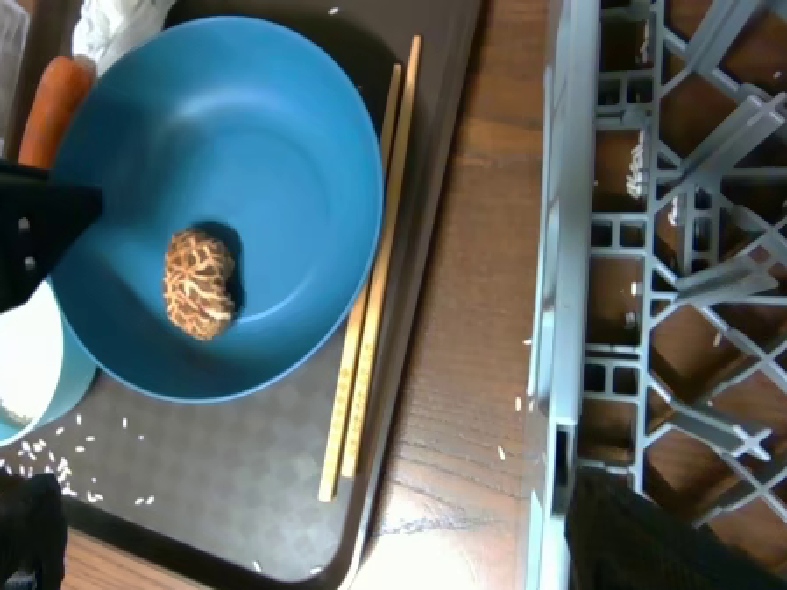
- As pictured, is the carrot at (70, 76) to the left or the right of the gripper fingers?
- Left.
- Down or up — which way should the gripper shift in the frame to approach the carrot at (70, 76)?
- Up.
